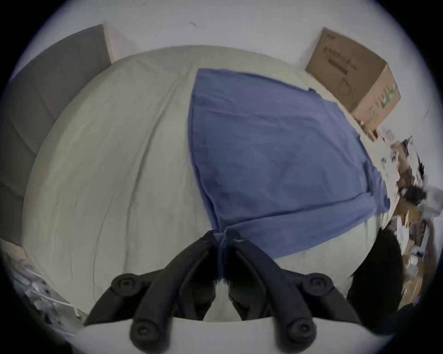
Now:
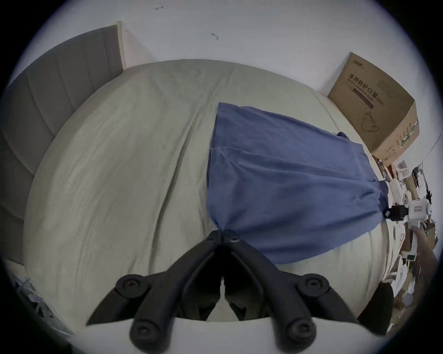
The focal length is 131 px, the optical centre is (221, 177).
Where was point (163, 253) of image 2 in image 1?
[153, 154]
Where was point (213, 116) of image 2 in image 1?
[193, 78]
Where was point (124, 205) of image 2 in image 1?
[124, 131]
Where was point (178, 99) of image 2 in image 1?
[164, 70]
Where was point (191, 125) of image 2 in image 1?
[176, 82]
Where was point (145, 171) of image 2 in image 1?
[141, 110]
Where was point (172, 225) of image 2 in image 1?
[161, 134]
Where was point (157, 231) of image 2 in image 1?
[149, 140]
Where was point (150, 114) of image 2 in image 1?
[143, 81]
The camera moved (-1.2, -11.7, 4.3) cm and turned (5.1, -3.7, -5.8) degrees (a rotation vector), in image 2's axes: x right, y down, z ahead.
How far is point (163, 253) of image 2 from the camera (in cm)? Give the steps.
Match in image 1: (153, 154)
Lens distortion: too large to triangulate
Estimated depth ~ 12.9 cm
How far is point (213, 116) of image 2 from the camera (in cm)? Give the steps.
Match in image 1: (193, 78)
Lens distortion: too large to triangulate
Estimated depth ~ 25.9 cm
